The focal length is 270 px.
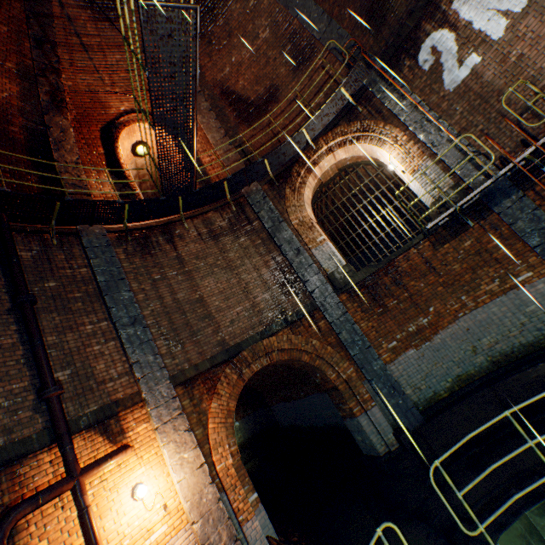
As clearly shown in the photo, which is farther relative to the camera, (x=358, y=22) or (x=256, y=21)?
(x=256, y=21)

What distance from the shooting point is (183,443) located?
6.00 meters

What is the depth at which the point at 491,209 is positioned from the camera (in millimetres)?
7227

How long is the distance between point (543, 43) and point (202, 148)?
991 centimetres

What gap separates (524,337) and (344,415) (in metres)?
5.27

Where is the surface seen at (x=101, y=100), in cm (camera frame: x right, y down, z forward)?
(-589, -592, 940)

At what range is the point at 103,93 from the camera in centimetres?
944

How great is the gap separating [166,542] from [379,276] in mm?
8135

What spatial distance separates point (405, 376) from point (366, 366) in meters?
1.18

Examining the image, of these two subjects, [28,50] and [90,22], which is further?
[90,22]

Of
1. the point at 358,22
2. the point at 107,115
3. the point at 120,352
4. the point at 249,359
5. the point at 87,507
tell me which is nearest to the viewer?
the point at 87,507

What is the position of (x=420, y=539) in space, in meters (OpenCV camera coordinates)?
(2.75, 4.97, 5.07)

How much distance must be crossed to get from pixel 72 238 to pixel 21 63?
5486 mm

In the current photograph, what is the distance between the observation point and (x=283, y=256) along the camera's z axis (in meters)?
9.44

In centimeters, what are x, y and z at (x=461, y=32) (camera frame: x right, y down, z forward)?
(490, -623, 708)

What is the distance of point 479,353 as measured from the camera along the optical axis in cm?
756

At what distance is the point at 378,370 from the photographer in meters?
7.92

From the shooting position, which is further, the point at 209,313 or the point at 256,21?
the point at 256,21

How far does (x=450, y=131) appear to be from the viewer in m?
7.57

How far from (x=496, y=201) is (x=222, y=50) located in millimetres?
10609

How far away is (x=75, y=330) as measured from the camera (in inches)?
244

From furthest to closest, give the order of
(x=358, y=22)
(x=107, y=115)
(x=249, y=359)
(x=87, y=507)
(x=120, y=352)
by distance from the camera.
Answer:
1. (x=107, y=115)
2. (x=358, y=22)
3. (x=249, y=359)
4. (x=120, y=352)
5. (x=87, y=507)

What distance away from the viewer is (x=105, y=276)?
722cm
